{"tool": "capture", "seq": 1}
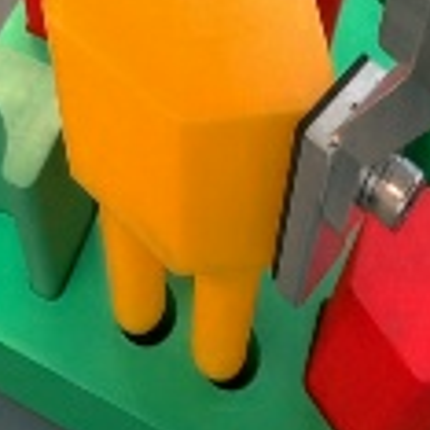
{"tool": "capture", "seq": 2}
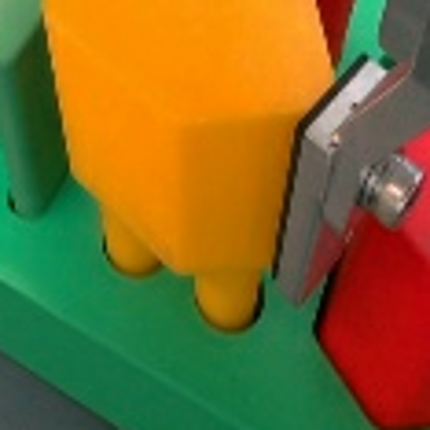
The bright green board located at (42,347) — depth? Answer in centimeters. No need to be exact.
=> 19
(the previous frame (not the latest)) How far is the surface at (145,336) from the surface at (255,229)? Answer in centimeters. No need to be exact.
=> 10
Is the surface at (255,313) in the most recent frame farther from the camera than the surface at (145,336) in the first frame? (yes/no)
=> no
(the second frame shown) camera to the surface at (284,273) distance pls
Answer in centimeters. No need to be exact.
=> 14
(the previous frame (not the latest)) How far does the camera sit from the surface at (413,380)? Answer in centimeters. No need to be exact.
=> 15
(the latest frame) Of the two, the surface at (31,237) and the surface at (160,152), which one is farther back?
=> surface at (31,237)
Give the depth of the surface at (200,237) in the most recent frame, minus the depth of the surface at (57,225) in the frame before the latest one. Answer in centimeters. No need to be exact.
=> -5
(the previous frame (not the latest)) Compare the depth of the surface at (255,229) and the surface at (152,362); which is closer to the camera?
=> surface at (255,229)
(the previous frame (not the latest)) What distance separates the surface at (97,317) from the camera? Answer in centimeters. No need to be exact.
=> 20
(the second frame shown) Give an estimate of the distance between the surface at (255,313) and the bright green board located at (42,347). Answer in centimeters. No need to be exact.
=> 7
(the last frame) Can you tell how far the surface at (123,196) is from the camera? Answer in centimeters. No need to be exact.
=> 15
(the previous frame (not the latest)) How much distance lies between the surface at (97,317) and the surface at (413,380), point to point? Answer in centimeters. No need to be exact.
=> 11
